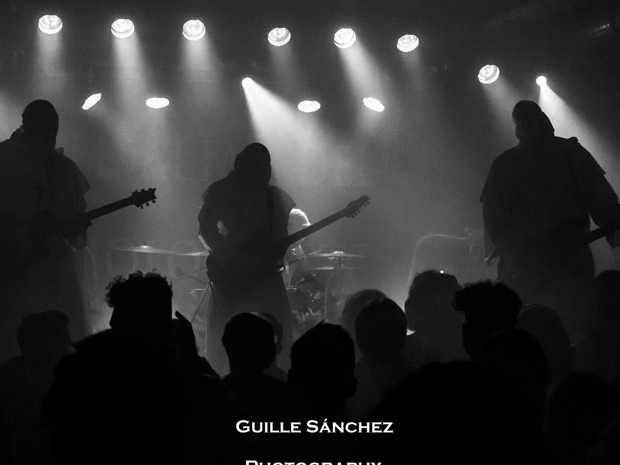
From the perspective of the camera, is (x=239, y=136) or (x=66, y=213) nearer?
(x=66, y=213)

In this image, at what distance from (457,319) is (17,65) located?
26.0ft

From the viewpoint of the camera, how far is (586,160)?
20.0 ft

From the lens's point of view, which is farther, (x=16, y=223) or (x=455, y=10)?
(x=455, y=10)

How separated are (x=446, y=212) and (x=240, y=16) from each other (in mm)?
4333

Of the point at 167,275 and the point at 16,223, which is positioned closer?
the point at 16,223

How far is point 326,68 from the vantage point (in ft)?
39.4

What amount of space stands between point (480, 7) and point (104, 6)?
487 centimetres

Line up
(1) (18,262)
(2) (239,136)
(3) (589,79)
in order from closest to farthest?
(1) (18,262) → (3) (589,79) → (2) (239,136)

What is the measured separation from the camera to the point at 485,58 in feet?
36.8

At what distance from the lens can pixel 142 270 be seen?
11064 mm

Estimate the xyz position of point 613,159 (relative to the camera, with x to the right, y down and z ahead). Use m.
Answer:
(3.68, -0.89, 10.23)

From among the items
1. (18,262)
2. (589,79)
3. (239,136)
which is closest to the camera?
(18,262)

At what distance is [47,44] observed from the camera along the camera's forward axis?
1078 cm

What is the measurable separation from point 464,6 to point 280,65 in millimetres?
2628

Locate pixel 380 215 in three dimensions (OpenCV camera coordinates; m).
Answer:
(1.10, -0.26, 13.17)

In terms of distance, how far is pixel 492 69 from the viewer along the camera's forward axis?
1136 cm

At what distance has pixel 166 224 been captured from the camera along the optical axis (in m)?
13.0

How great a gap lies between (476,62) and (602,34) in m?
2.56

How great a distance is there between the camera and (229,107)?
40.9 ft

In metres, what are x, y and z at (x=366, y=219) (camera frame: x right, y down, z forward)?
(0.89, -0.20, 13.25)

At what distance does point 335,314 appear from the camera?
9.89 meters

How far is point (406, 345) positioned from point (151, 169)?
8826 millimetres
